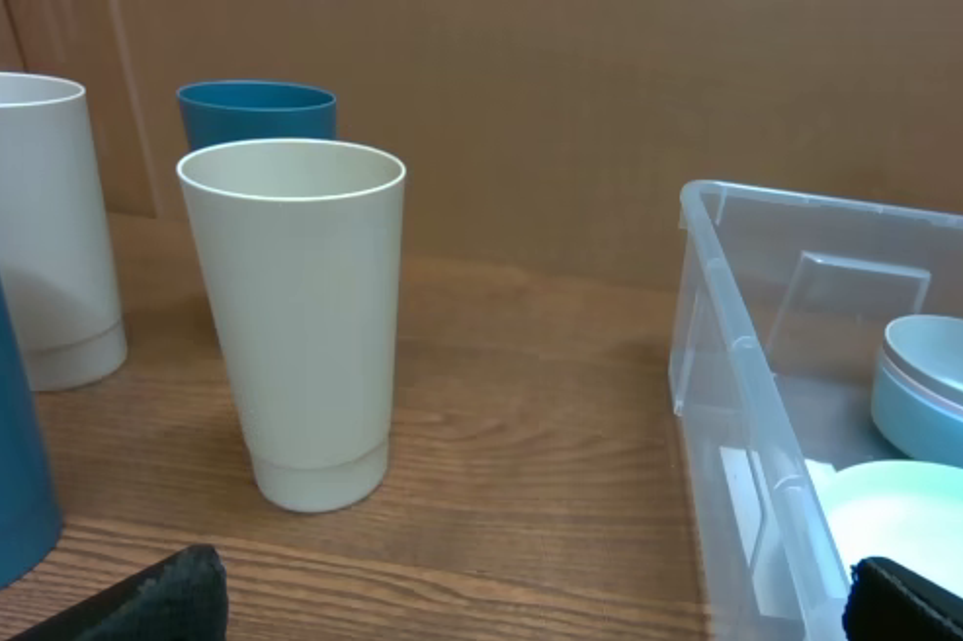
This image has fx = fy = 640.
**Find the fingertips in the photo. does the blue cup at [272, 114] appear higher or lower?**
Higher

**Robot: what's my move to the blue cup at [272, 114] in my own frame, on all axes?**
Left: 14.8 cm, up: 3.8 cm, forward: 29.8 cm

